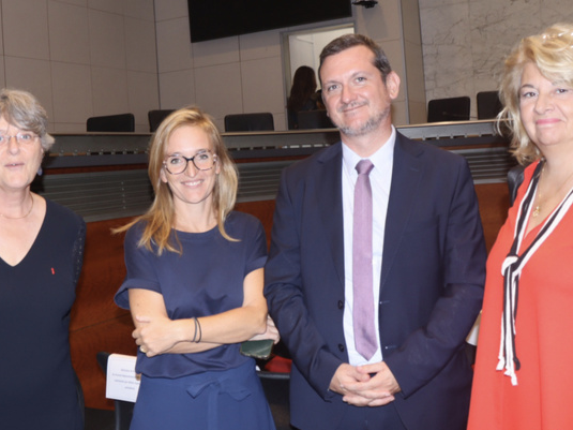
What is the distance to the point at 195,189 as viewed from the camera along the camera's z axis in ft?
6.60

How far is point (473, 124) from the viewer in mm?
5290

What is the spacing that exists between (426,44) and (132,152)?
19.9 feet

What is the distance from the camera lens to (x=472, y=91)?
8835 millimetres

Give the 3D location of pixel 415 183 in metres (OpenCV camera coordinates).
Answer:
(0.36, -0.09, 1.97)

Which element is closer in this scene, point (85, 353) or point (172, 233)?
point (172, 233)

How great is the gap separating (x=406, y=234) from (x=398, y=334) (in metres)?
0.28

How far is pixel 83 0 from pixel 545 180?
836 cm

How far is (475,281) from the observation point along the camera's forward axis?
1.92m

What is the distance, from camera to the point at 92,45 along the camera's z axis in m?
9.06

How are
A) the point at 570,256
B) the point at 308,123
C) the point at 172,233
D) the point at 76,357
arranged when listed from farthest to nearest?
1. the point at 308,123
2. the point at 76,357
3. the point at 172,233
4. the point at 570,256

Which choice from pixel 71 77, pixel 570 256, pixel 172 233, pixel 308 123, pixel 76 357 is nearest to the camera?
pixel 570 256

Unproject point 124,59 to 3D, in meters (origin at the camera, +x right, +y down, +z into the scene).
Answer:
(-2.33, -2.23, 9.59)

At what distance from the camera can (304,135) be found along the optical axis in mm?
5282

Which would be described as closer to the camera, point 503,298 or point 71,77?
point 503,298

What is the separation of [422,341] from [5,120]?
136 centimetres

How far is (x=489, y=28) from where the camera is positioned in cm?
871

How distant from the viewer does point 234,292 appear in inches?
78.8

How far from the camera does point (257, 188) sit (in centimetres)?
488

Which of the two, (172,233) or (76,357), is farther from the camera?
(76,357)

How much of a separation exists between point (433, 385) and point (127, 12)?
8.94 m

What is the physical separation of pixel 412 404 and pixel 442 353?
17cm

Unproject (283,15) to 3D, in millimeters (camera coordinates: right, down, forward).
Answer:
(-53, -2644, 9079)
